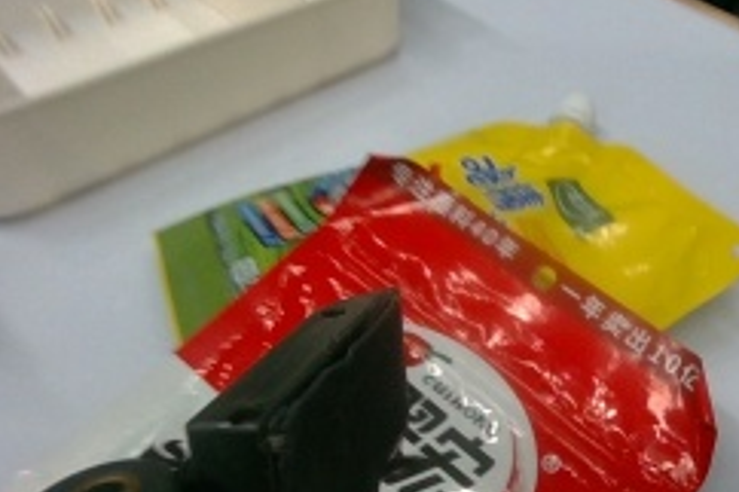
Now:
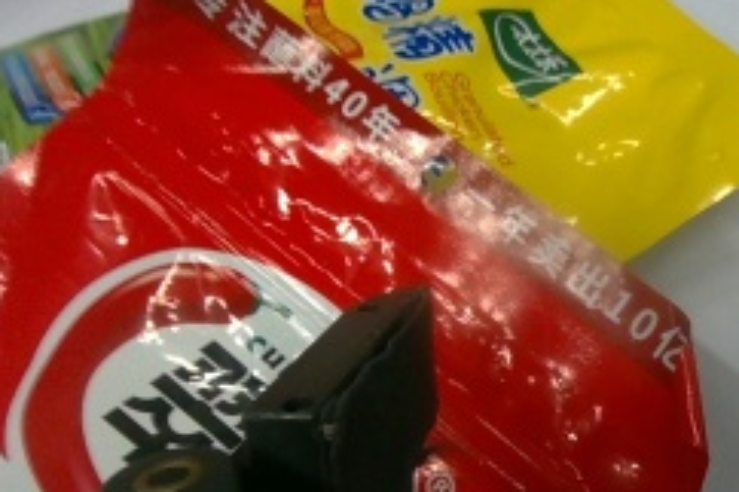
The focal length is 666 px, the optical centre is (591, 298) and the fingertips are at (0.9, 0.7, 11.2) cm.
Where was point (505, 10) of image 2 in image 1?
[561, 179]
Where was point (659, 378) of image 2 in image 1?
[684, 395]
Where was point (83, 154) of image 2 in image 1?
[314, 265]
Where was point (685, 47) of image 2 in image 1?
[682, 205]
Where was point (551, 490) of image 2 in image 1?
[620, 463]
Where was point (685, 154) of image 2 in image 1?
[686, 271]
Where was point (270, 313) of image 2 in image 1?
[437, 360]
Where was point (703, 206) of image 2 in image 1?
[700, 302]
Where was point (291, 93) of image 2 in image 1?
[451, 229]
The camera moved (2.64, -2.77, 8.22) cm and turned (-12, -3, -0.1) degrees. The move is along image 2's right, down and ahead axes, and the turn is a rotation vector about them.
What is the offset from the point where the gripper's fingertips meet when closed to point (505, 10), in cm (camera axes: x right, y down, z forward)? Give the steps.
Match in image 1: (561, 179)
Lens distortion: small
Without the rotation = (561, 179) rotated by (12, 3, 0.1) degrees = (596, 27)
Parallax in x = 596 - 505 = 91 px
Pixels from centre = 596 - 591 = 5 px
Depth = (focal length · move right - pixels from centre · move ahead) / parallax = (666 · 2.64 - 5 · 8.22) / 91 = (1758.24 - 41.1) / 91 = 1717.14 / 91 = 18.9 cm
Right of the camera = (x - centre x) · depth / focal length = (505 - 591) · 18.9 / 666 = -2.4 cm
Down from the camera = (y - centre y) · depth / focal length = (10 - 298) · 18.9 / 666 = -8.2 cm
Offset = (right, down, depth) - fingertips = (-2.4, -8.2, 18.9) - (0.9, 0.7, 11.2) = (-3.3, -8.9, 7.7) cm
Between the fingers? no
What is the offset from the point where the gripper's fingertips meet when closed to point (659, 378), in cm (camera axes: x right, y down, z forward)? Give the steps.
Match in image 1: (684, 395)
Lens distortion: small
Without the rotation = (684, 395) rotated by (12, 3, 0.1) degrees = (719, 255)
Parallax in y = 255 - 378 = -123 px
Pixels from centre = 255 - 298 = -43 px
Depth = (focal length · move down - pixels from centre · move ahead) / parallax = (666 · (-2.77) - (-43) · 8.22) / (-123) = (-1844.82 - (-353.46)) / (-123) = -1491.36 / (-123) = 12.1 cm
Right of the camera = (x - centre x) · depth / focal length = (659 - 591) · 12.1 / 666 = 1.2 cm
Down from the camera = (y - centre y) · depth / focal length = (378 - 298) · 12.1 / 666 = 1.5 cm
Offset = (right, down, depth) - fingertips = (1.2, 1.5, 12.1) - (0.9, 0.7, 11.2) = (0.3, 0.8, 0.9) cm
Between the fingers? maybe
